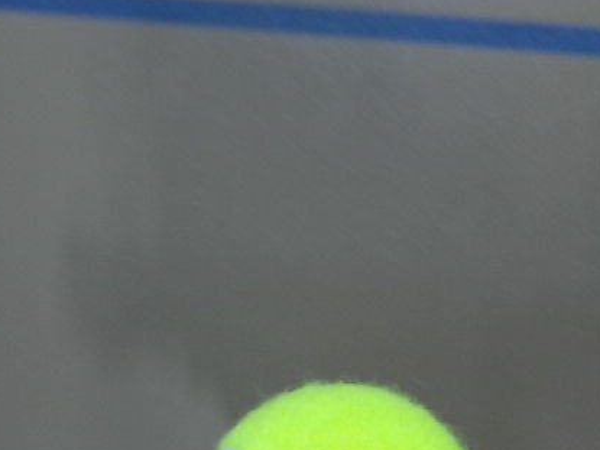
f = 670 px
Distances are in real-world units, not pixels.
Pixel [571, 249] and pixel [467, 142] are 52 mm apart.
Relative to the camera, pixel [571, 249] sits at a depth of 238 mm.
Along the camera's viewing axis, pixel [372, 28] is 241 mm out.
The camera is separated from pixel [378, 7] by 242 mm.
